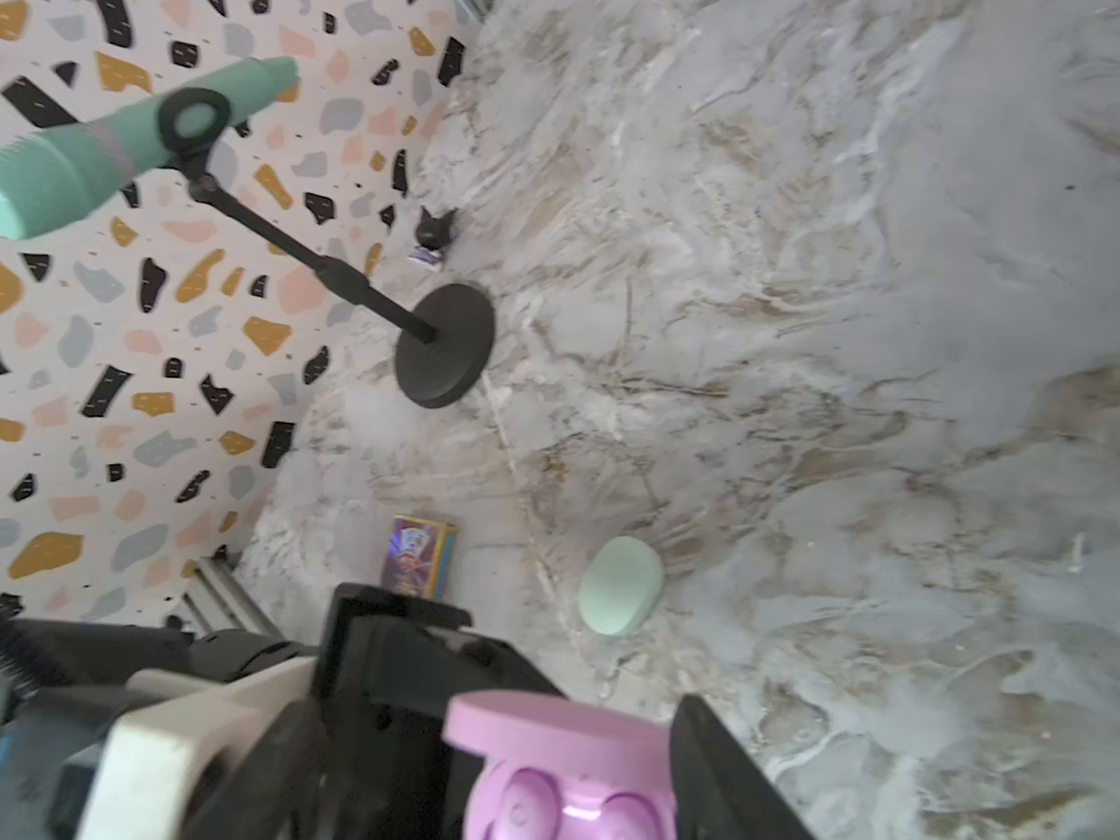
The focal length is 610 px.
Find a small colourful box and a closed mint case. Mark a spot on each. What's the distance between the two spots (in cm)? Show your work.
Small colourful box: pixel (424, 549), depth: about 49.1 cm
Closed mint case: pixel (622, 588), depth: about 37.7 cm
Difference across the image: about 13.5 cm
Depth difference = 49.1 - 37.7 = 11.4 cm
Total distance = sqrt(difference across the image^2 + depth difference^2) = sqrt(13.5^2 + 11.4^2) = 17.7 cm
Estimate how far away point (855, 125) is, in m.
0.41
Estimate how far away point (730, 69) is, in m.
0.49
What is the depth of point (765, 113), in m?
0.46
